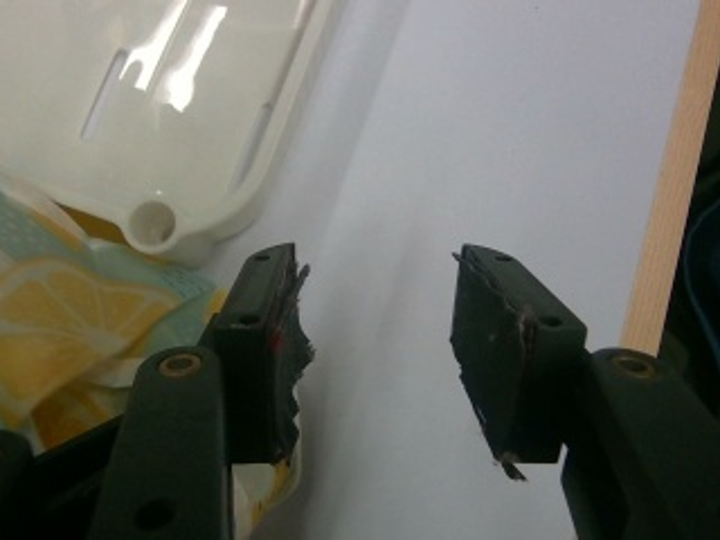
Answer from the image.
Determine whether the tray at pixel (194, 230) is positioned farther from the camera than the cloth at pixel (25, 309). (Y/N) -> Y
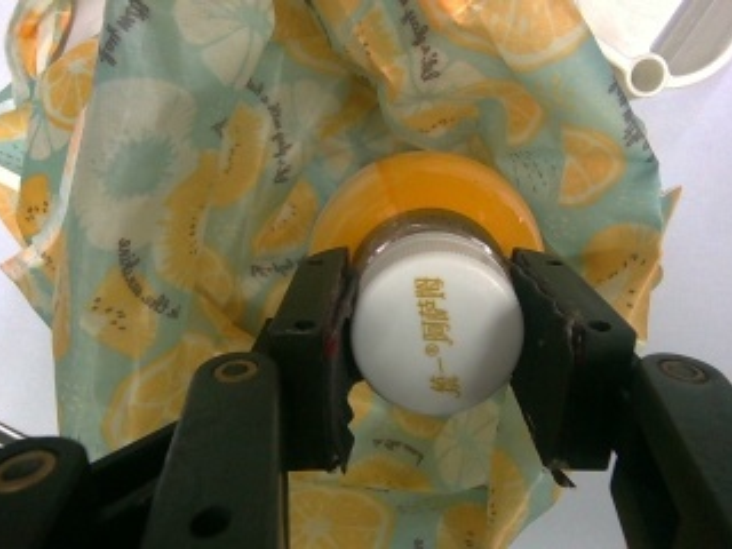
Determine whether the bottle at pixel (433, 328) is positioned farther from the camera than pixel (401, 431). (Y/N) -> N
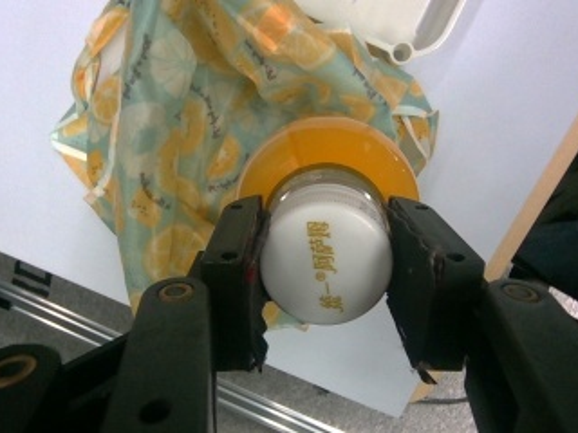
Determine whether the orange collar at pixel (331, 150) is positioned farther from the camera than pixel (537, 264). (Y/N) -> N
